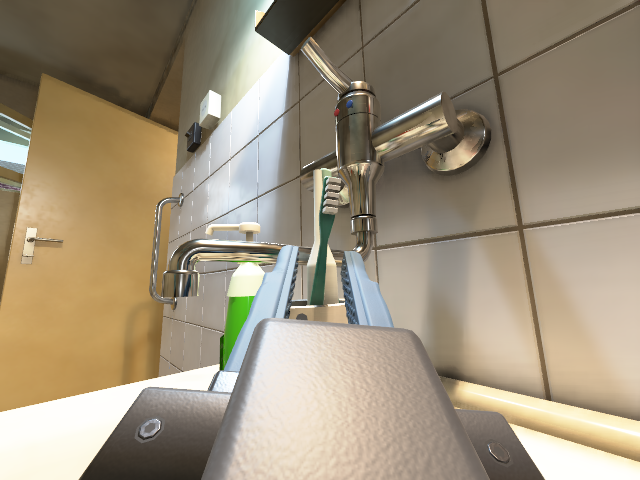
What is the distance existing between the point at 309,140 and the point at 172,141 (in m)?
1.998

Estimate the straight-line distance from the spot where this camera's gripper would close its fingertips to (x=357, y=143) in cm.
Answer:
14.8

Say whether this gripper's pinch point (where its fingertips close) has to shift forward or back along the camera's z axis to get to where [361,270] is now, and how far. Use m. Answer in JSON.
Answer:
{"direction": "back", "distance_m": 0.027}

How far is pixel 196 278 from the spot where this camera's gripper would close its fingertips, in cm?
8.8

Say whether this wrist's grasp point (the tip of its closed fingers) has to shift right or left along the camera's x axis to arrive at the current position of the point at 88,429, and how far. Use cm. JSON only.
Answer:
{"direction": "left", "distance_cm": 20.3}

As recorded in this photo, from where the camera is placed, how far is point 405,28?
0.335m

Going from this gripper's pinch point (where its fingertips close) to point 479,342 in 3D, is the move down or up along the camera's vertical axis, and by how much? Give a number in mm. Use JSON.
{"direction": "down", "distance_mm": 82}

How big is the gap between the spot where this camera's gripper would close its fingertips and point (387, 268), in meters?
0.174

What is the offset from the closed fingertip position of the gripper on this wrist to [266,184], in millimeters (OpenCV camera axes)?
(-115, -132, 388)

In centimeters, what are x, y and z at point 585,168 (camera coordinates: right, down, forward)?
(20.6, -5.5, 20.1)

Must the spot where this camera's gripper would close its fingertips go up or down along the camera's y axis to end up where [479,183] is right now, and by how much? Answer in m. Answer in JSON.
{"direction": "up", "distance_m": 0.068}

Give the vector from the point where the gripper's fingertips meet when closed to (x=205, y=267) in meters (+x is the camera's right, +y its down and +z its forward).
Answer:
(-0.340, 0.069, 0.602)

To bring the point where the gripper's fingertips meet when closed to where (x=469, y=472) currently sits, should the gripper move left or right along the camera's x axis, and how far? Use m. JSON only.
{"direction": "right", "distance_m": 0.016}

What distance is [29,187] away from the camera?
1.370 m

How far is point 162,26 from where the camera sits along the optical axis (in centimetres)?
133.5

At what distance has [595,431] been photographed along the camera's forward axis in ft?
0.543

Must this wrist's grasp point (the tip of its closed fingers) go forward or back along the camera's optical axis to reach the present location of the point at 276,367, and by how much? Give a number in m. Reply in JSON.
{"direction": "back", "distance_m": 0.130}

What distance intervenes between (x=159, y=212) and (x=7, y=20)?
4.619 feet

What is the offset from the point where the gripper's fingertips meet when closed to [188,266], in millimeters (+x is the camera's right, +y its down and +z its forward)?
(-90, 5, 10)

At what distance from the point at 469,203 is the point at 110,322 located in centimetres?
200.1
